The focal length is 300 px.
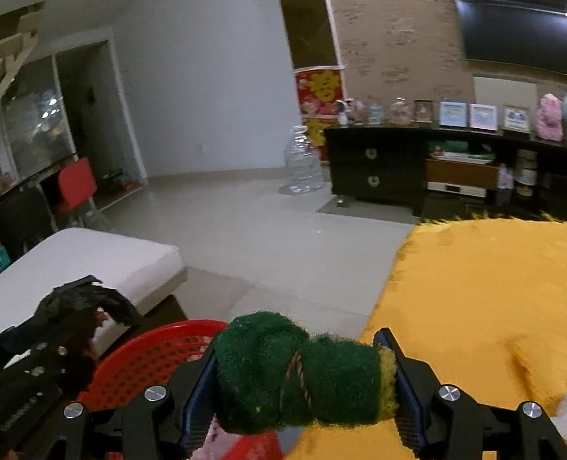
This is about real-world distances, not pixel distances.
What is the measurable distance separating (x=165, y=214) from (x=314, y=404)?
7.699 ft

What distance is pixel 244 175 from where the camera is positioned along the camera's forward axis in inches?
98.73

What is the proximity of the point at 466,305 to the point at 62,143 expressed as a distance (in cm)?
373.4

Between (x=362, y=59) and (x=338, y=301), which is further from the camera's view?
(x=362, y=59)

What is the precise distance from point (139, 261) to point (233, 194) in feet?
5.615

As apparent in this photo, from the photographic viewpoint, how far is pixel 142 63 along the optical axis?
2595 mm

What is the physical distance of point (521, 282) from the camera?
312 millimetres

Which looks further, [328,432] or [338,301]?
[338,301]

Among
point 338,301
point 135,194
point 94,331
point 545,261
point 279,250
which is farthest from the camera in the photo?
point 135,194

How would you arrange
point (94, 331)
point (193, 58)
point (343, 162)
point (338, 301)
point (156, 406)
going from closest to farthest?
1. point (156, 406)
2. point (94, 331)
3. point (338, 301)
4. point (343, 162)
5. point (193, 58)

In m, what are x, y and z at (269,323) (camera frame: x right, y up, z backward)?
(-0.005, -0.034, -0.104)

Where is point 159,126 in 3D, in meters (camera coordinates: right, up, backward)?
(-1.336, 1.144, -2.888)

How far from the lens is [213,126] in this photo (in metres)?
2.471

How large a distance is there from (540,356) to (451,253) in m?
0.228

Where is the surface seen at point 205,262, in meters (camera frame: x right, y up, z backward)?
(-0.372, -0.149, -1.380)

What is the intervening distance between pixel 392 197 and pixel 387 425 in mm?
1319

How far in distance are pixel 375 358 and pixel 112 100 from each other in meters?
4.163

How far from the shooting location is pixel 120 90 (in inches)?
117.20

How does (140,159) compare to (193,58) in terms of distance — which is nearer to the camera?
(193,58)

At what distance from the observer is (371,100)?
1642 mm

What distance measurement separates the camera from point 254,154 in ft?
7.794

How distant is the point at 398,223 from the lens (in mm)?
1330

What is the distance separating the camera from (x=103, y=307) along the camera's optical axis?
0.170 m
